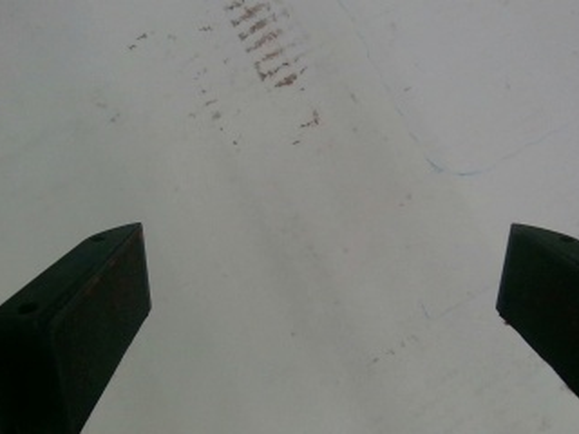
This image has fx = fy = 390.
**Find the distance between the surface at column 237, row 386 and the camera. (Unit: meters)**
Roughly 0.253 meters

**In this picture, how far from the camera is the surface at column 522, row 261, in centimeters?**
Roughly 8.7 centimeters

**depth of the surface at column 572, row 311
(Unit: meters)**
Roughly 0.074 meters

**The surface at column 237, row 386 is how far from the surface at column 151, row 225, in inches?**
Roughly 4.7 inches

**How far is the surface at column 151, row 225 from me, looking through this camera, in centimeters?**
Roughly 25.9 centimeters

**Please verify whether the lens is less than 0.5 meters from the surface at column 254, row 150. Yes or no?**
Yes

